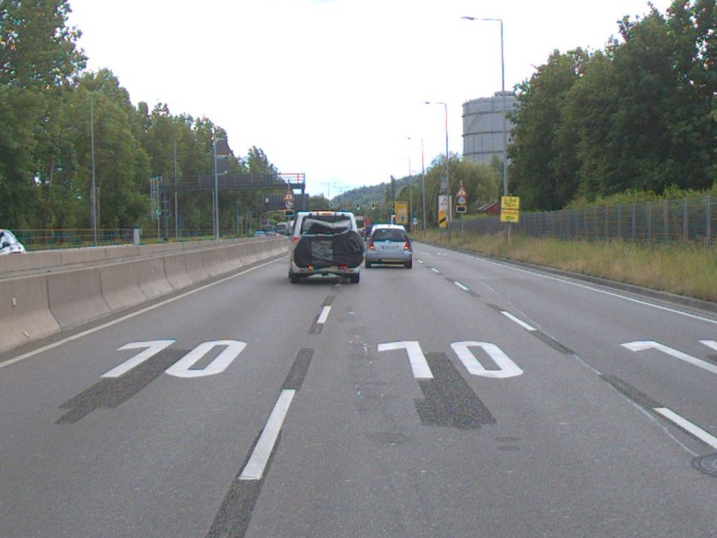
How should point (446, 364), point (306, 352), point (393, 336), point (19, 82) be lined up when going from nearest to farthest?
point (446, 364) < point (306, 352) < point (393, 336) < point (19, 82)

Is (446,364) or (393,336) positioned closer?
(446,364)

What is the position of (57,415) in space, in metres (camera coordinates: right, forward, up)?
(-2.42, 10.11, -1.12)

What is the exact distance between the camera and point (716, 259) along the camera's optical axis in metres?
27.1

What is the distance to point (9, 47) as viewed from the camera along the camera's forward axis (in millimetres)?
79142

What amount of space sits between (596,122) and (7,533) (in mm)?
67684

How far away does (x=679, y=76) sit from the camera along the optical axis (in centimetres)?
6726

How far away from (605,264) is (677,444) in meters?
25.7

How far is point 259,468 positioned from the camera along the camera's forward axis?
788 centimetres

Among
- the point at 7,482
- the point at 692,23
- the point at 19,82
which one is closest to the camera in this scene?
the point at 7,482

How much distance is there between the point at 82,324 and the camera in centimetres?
1889

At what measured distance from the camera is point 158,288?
26.4 m

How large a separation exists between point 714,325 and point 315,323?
625 cm

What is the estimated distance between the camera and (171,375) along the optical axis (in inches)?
501

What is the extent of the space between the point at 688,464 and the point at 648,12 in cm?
6540

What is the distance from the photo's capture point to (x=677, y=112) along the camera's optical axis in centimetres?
6409

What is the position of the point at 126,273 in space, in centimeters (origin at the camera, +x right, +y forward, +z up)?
(-435, 2327, -7)

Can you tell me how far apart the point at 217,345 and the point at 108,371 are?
289 cm

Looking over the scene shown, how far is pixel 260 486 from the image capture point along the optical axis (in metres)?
7.25

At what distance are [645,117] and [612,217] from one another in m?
18.8

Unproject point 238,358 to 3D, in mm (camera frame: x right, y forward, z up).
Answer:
(-1410, 14586, -998)

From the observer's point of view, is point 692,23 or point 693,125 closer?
point 693,125

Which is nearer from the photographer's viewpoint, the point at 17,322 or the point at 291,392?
the point at 291,392
